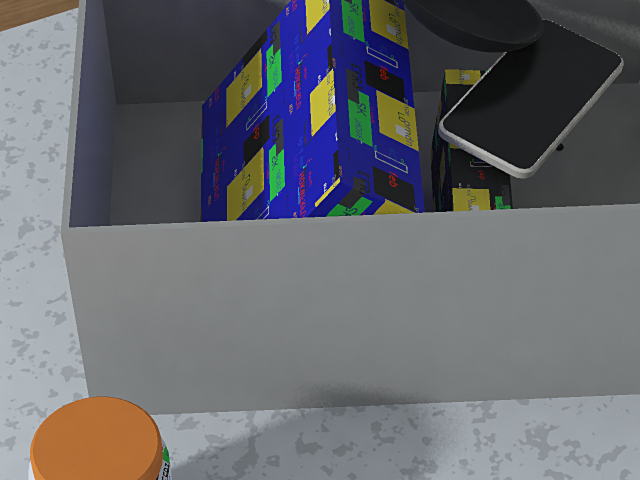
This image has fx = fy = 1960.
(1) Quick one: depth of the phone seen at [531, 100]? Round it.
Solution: about 4 ft
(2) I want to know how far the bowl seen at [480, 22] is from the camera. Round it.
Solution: about 4 ft
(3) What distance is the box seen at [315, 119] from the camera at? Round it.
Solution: about 4 ft
